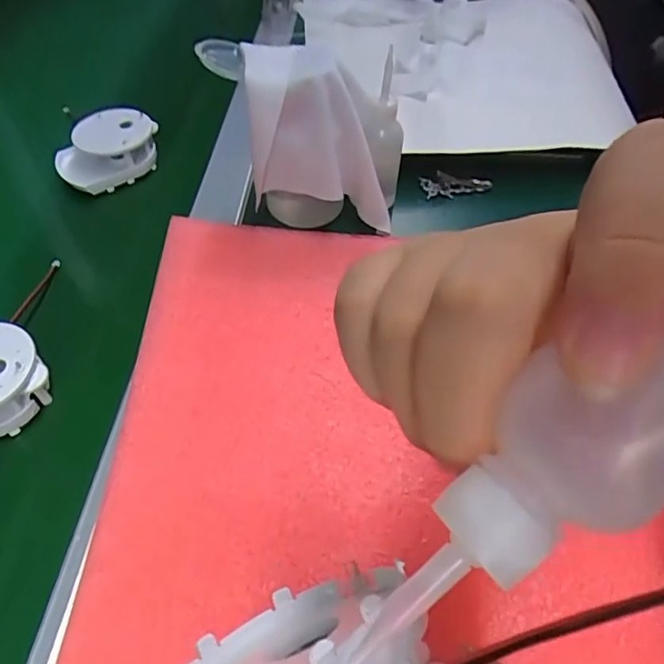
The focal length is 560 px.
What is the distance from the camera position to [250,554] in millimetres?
264

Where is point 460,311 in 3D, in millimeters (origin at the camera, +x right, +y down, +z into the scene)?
(22, -4, 97)

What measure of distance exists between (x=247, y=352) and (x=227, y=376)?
0.02 meters

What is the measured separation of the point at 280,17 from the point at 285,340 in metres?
0.49

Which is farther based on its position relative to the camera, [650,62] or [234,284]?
[650,62]

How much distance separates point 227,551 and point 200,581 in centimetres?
1.7

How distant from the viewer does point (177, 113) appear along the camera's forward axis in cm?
77.0

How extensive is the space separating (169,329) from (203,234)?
8.2 centimetres

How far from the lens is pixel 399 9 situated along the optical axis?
0.54 meters

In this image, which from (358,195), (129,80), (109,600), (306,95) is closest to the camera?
(109,600)

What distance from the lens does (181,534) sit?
0.27m

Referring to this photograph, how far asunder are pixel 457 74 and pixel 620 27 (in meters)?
0.33

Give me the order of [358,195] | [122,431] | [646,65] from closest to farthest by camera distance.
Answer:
[122,431] < [358,195] < [646,65]

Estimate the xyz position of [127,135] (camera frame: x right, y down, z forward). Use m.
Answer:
(-0.163, -0.156, 0.448)

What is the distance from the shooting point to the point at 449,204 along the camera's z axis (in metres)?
0.44

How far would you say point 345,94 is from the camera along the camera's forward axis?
0.36 meters

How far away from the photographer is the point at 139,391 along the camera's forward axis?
0.31 metres

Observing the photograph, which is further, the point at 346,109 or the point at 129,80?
the point at 129,80

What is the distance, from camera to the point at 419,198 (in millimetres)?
445

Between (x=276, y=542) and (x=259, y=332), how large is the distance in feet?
0.42

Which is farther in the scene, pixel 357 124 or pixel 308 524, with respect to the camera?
pixel 357 124

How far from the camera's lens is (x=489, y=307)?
0.312ft

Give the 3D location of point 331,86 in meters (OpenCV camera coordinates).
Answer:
(0.000, -0.153, 0.351)
